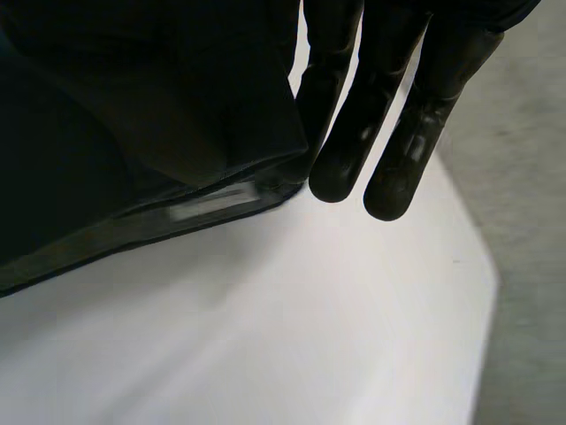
1. Depth reading at the spot at (542, 172)? (in centimeters) Digits only.
55.6
2. Do you think the spot at (547, 257) or the spot at (470, 330) is closer to the camera?
spot at (470, 330)
3. Based on this photo, what's the distance between the spot at (542, 172) and the spot at (484, 294)? (in centimeters) Digits only.
21.8
4. Looking at this photo, what's the depth of the spot at (484, 294)? (in centimeters) Digits only.
57.2
5. in the picture how much farther away the spot at (538, 347) is than the spot at (442, 249)
(in centimeters) Digits only.
13.7
6. What depth would a depth sensor at the camera report for the spot at (534, 203)? (in centimeters) Digits only.
57.8
